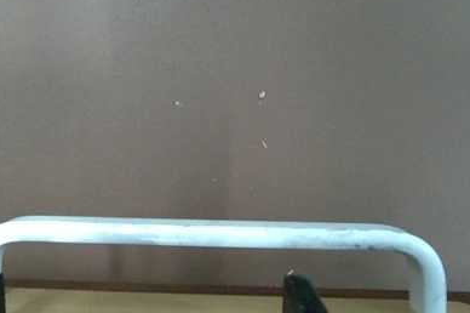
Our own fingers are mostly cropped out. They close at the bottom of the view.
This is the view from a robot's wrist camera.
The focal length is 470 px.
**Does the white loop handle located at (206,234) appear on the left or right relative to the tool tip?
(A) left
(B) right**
(B) right

